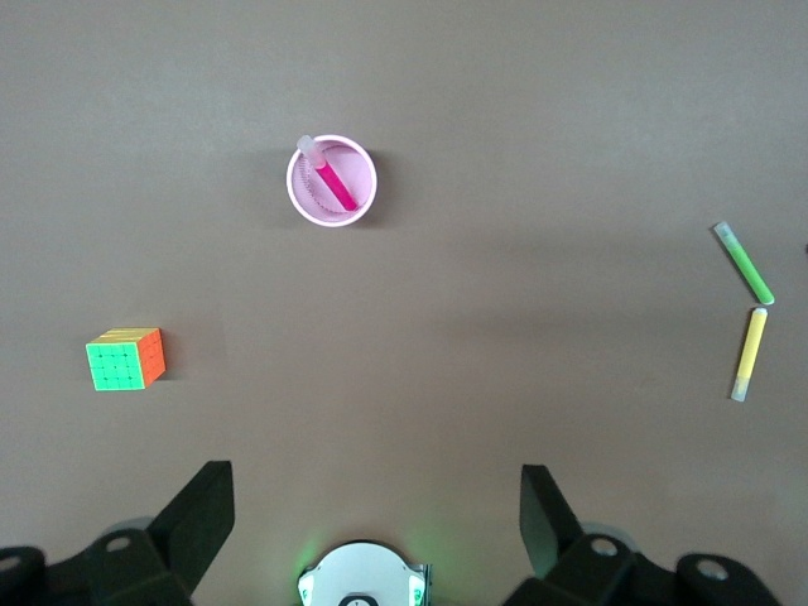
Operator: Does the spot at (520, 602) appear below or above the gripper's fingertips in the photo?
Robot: below
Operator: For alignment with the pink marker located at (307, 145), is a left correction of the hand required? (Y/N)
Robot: Y
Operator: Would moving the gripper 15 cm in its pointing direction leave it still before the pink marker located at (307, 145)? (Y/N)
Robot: Y
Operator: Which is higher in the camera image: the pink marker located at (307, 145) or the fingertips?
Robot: the pink marker located at (307, 145)
